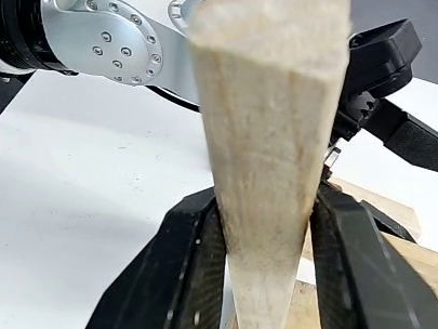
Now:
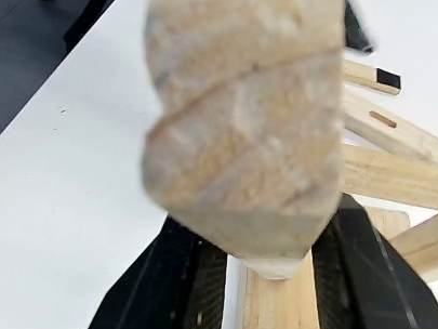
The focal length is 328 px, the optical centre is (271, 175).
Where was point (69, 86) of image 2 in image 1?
out of view
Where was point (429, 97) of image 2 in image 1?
[360, 163]
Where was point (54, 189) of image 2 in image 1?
out of view
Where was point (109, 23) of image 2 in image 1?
[17, 121]
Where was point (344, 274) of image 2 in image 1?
on the gripper
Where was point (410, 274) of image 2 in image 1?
on the gripper
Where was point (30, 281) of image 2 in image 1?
out of view
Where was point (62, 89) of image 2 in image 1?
out of view
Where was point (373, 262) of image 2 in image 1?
on the gripper
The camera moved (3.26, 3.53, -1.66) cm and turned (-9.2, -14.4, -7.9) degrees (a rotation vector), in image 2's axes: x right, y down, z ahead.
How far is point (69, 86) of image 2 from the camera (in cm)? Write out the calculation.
Match in image 1: out of view, so can't triangulate
Estimated depth: about 30.9 cm
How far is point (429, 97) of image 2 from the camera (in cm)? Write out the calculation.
Match in image 1: (360, 163)
Lens distortion: small
Without the rotation = (360, 163) rotated by (9.2, 14.4, 7.9) degrees = (464, 125)
Disparity in x = 464 - 429 = 35 px
Pixels from centre = 464 - 271 = 193 px
Depth = (focal length * move right - pixels from centre * move ahead) / disparity = (328 * 3.26 - 193 * (-1.66)) / 35 = (1069.28 - (-320.38)) / 35 = 1389.66 / 35 = 39.7 cm
